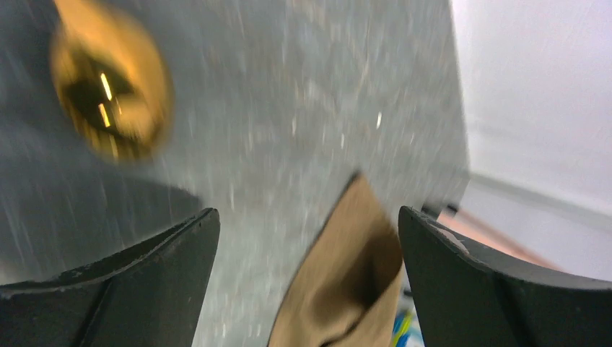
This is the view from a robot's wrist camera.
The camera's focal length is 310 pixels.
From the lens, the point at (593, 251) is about 0.691 m away.
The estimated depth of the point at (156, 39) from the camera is 0.110 m.
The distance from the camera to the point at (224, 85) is 0.138 m.
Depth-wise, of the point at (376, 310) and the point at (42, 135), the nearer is the point at (42, 135).
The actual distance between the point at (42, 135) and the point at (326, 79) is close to 0.143 m.
